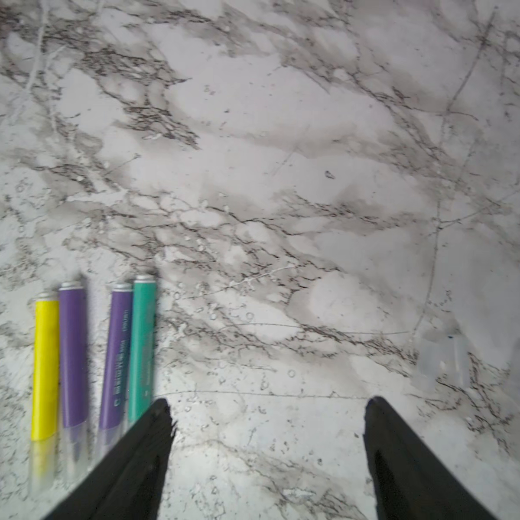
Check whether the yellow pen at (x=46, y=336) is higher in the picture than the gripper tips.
Yes.

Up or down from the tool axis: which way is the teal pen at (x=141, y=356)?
In the gripper's own frame, pointing straight at the teal pen at (x=141, y=356) requires the gripper to move down.

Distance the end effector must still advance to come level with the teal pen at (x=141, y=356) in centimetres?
9.9 centimeters.

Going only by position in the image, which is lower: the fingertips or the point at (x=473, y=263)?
In the image, the fingertips appear lower than the point at (x=473, y=263).

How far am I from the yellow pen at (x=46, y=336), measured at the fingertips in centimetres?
20.6 centimeters.

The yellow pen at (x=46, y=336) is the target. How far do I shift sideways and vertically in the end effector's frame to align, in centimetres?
It's 16.8 centimeters to the left and 6.1 centimeters down in the gripper's frame.

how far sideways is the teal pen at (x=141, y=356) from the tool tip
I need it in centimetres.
9.8 centimeters to the left, roughly.

